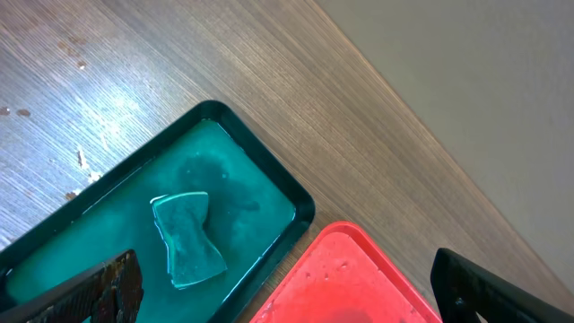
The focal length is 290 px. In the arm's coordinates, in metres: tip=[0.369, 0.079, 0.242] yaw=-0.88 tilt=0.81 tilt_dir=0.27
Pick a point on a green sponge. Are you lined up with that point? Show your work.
Green sponge: at (195, 263)
Where the gripper would land if lowered vertically: (198, 248)
Error right in the picture ≈ -0.001 m
Error up in the picture ≈ -0.014 m
Picture right, in the arm's axes = (cos(yaw), sin(yaw)) = (cos(-0.88), sin(-0.88)) = (0.637, -0.771)
Picture up, in the arm's axes = (-sin(yaw), cos(yaw)) = (0.771, 0.637)
Move = error right × picture right + error up × picture up = -0.001 × (0.637, -0.771) + (-0.014) × (0.771, 0.637) = (-0.011, -0.008) m
Goal = tip + move = (0.369, 0.079) + (-0.011, -0.008) = (0.358, 0.071) m
Length of the move = √((-0.011)² + (-0.008)²) = 0.014 m
Lined up (within 0.02 m)? 0.014 < 0.02, so yes
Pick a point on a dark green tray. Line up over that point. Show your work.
Dark green tray: at (257, 198)
Where the gripper would land if lowered vertically: (198, 248)
Error right in the picture ≈ 0.069 m
Error up in the picture ≈ 0.058 m
Picture right, in the arm's axes = (cos(yaw), sin(yaw)) = (cos(-0.88), sin(-0.88)) = (0.637, -0.771)
Picture up, in the arm's axes = (-sin(yaw), cos(yaw)) = (0.771, 0.637)
Move = error right × picture right + error up × picture up = 0.069 × (0.637, -0.771) + 0.058 × (0.771, 0.637) = (0.089, -0.016) m
Goal = tip + move = (0.369, 0.079) + (0.089, -0.016) = (0.458, 0.063) m
Length of the move = √(0.089² + (-0.016)²) = 0.090 m
Lined up already (within 0.02 m)? 0.090 ≥ 0.02, so no
